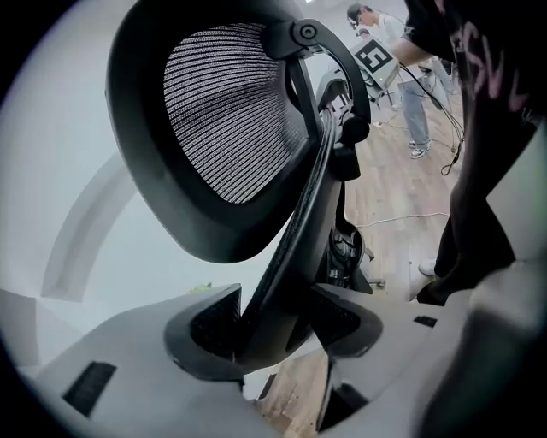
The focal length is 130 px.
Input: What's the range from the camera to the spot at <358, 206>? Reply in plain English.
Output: Measured from the camera, the spot at <358, 206> is 110 centimeters away.
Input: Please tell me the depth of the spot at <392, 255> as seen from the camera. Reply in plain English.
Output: Judging by eye, the spot at <392, 255> is 71 centimeters from the camera.
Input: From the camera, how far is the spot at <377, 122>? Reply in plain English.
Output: The scene depth at the spot at <377, 122> is 156 centimeters.
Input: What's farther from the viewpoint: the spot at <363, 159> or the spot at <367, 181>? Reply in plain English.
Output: Between the spot at <367, 181> and the spot at <363, 159>, the one that lies farther from the camera is the spot at <363, 159>.
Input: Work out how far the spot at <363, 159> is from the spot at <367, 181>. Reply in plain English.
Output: The vector from the spot at <363, 159> to the spot at <367, 181> has a length of 43 centimeters.
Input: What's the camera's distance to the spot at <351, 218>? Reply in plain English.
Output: The estimated depth of the spot at <351, 218> from the camera is 108 centimeters.
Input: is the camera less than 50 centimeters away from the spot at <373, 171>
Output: no
